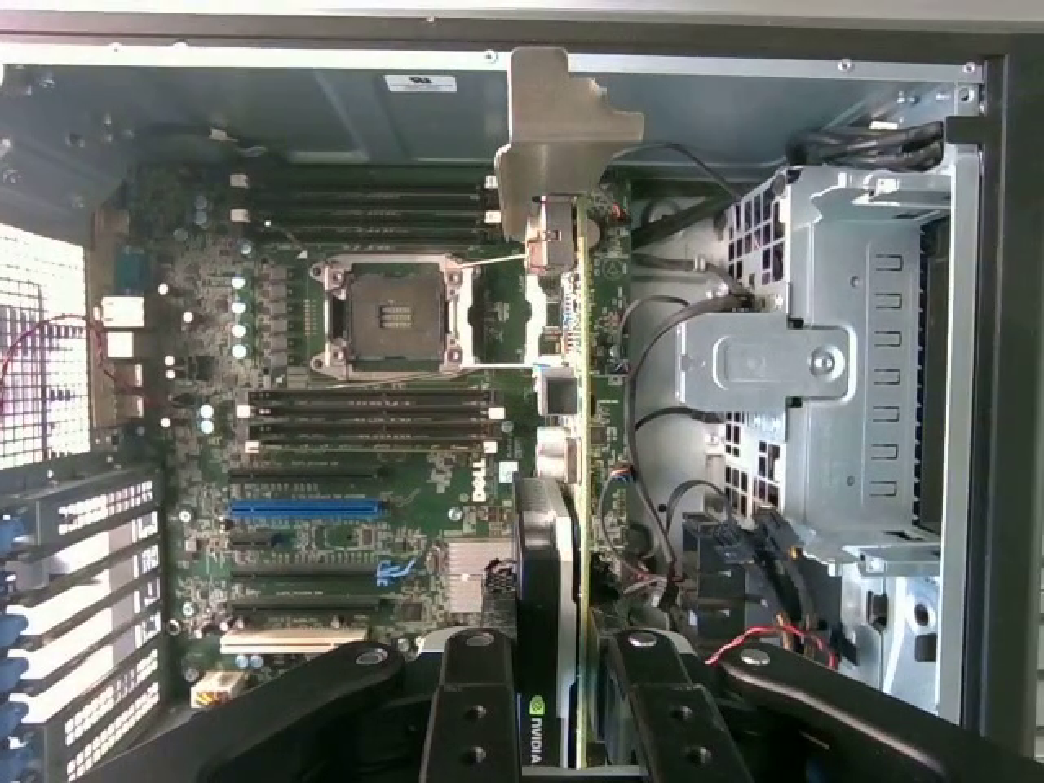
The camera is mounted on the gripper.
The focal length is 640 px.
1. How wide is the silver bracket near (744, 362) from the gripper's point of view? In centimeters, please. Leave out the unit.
4.9
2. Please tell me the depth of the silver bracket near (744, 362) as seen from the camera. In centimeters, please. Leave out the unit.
31.8
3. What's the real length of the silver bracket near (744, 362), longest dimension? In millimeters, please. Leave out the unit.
86
